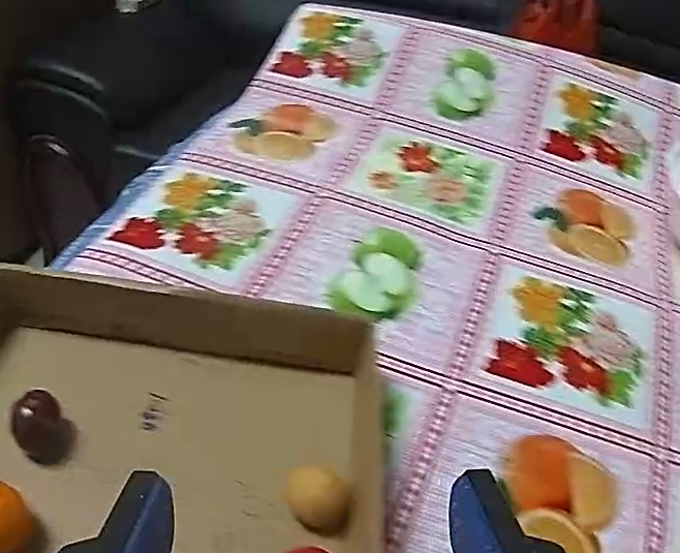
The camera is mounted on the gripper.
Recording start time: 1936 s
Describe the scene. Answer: An open cardboard box holding a few round, fruit-like items sits beside a pink checked cloth printed with fruit and flowers. Two dark gripper fingers reach in from the bottom edge. Black, shiny seating is visible in the background.
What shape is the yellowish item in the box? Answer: Roughly round
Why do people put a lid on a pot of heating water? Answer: To make it boil faster
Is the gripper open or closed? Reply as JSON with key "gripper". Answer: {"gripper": "open"}
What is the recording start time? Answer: The recording start time is 1936 s.
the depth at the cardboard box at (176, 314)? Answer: 30.9 cm
